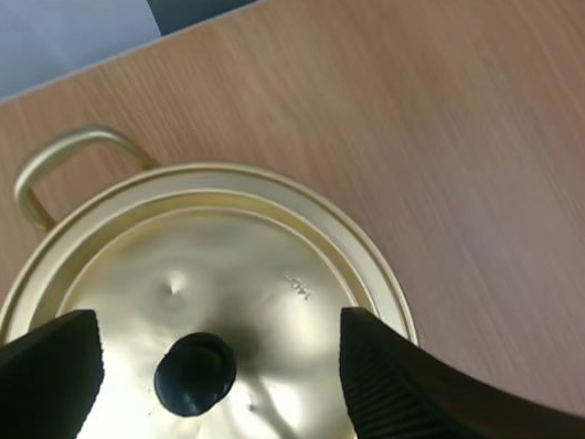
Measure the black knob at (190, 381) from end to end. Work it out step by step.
True span: about 3.1 cm
Opposite edges: (169, 409), (222, 339)
Apparent span = sqrt((222 - 169)^2 + (409 - 339)^2) = 88 px
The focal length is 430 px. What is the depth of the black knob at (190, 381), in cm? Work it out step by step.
Depth = focal length * true span / apparent span = 430 * 3.1 / 88 = 15.1 cm
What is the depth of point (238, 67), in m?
0.27
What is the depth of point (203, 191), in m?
0.18
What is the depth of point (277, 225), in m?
0.19
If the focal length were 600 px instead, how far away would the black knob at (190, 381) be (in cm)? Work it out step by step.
Depth = focal length * true span / apparent span = 600 * 3.1 / 88 = 21.1 cm
